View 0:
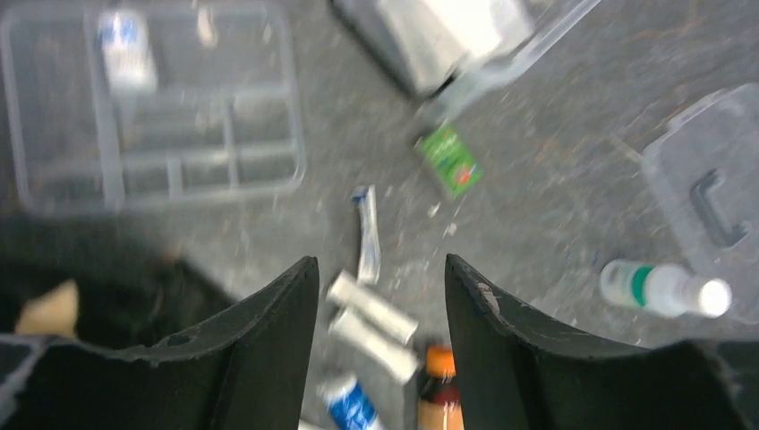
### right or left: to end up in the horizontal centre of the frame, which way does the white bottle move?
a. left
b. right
a

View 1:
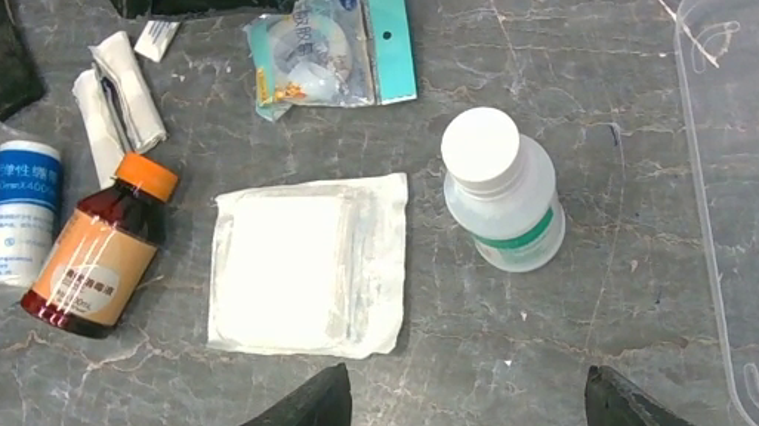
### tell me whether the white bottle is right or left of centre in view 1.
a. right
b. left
a

